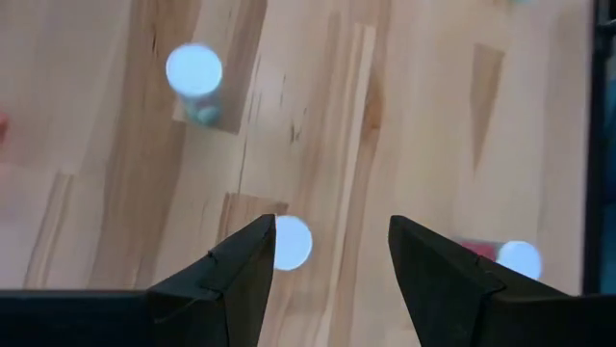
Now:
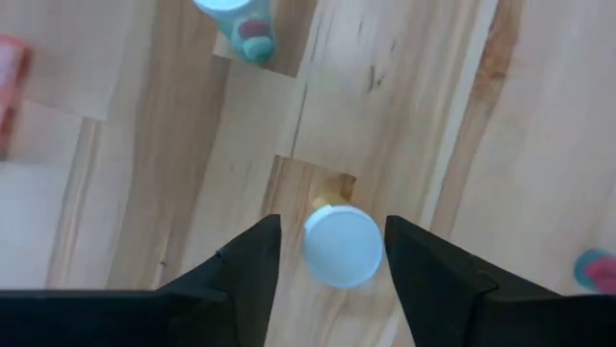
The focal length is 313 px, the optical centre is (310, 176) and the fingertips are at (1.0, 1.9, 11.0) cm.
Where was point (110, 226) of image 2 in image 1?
[82, 263]
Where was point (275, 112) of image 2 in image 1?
[224, 160]
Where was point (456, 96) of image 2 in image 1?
[351, 142]
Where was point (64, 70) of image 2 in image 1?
[40, 136]
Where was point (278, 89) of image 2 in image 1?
[225, 143]
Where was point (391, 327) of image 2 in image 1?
[326, 321]
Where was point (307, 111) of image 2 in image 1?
[248, 158]
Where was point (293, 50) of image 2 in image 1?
[234, 114]
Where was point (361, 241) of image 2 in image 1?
[297, 247]
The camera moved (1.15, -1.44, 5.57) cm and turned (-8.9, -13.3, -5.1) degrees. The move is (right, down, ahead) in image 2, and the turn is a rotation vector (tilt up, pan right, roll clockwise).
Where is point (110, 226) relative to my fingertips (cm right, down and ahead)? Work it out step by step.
In image 1: (82, 263)
Lens distortion: small
Without the rotation = (82, 263) rotated by (8.9, 13.3, 5.1) degrees = (179, 190)
Disparity in x = 179 − 110 = 69 px
Pixels from centre = 179 − 310 = -131 px
Depth = (focal length × move right − pixels from centre × move ahead) / disparity = (313 × 1.15 − (-131) × 5.57) / 69 = (359.95 − (-729.67)) / 69 = 1089.62 / 69 = 15.8 cm
Right of the camera = (x − centre x) × depth / focal length = (110 − 310) × 15.8 / 313 = -10.1 cm
Down from the camera = (y − centre y) × depth / focal length = (226 − 176) × 15.8 / 313 = 2.5 cm
Offset = (right, down, depth) − fingertips = (-10.1, 2.5, 15.8) − (1.0, 1.9, 11.0) = (-11.1, 0.6, 4.8) cm
Between the fingers? no
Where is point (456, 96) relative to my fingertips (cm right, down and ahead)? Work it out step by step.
In image 1: (351, 142)
Lens distortion: small, but the parallax is too slight for a reliable depth
Depth ≈ 16.1 cm
Right of the camera = (x − centre x) × depth / focal length = (456 − 310) × 16.1 / 313 = 7.5 cm
Down from the camera = (y − centre y) × depth / focal length = (96 − 176) × 16.1 / 313 = -4.1 cm
Offset = (right, down, depth) − fingertips = (7.5, -4.1, 16.1) − (1.0, 1.9, 11.0) = (6.5, -6.0, 5.1) cm
Between the fingers? no
